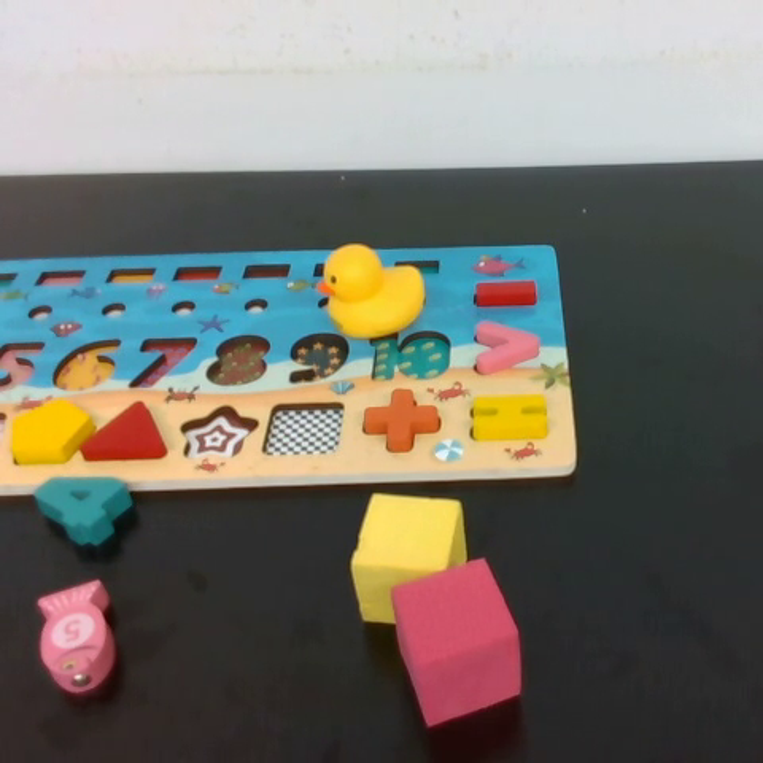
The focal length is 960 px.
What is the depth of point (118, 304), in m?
0.50
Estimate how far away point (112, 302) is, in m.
0.51
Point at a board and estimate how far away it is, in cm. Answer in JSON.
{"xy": [541, 461], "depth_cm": 41.0}
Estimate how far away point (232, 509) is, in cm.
40.1
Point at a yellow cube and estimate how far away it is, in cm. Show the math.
Position in the image: (407, 552)
Edge pixels: (352, 556), (458, 564)
Apparent size = √((458 − 352)² + (564 − 556)²) = 106 px
Actual size ≈ 3.8 cm
Depth = focal length × actual size / apparent size = 960 × 3.8 / 106 = 34.4 cm
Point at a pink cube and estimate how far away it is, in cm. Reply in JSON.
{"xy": [458, 639], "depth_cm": 30.6}
